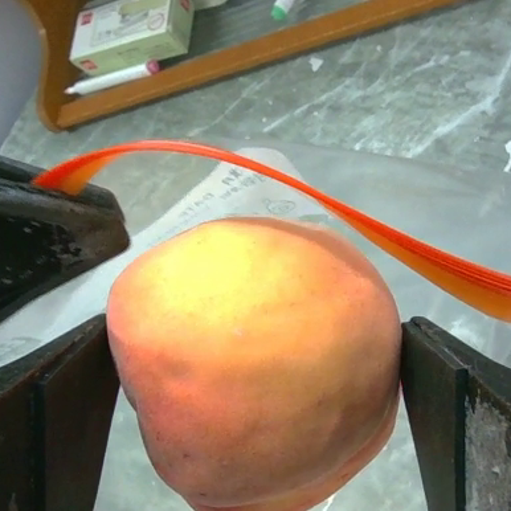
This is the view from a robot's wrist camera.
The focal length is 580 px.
<question>Does the peach ball surpass 200 millimetres in width? Format: JSON</question>
<answer>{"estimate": false}</answer>
<question>Depth to the peach ball, please. Give it in mm. Format: JSON</question>
<answer>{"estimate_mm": 116}</answer>
